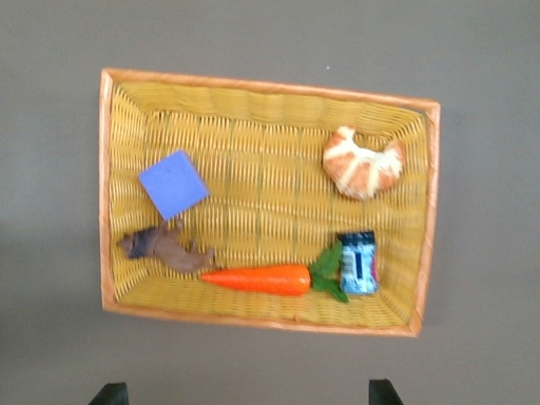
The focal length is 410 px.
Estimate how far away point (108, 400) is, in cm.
13.2
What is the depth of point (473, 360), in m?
0.577
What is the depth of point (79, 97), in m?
0.527
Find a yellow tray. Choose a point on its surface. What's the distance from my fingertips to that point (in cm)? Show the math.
Where the fingertips would meet: pixel (250, 386), depth ≈ 16.4 cm
Yellow tray: pixel (255, 136), depth ≈ 53.4 cm
Ahead = object depth − fingertip depth = 53.4 − 16.4 = 37.0 cm
Right of the fingertips ≈ -1.8 cm
Down from the fingertips ≈ -19.2 cm
Total distance = √(ahead² + right² + down²) = √(37.0² + (-1.8)² + (-19.2)²) = 41.7 cm
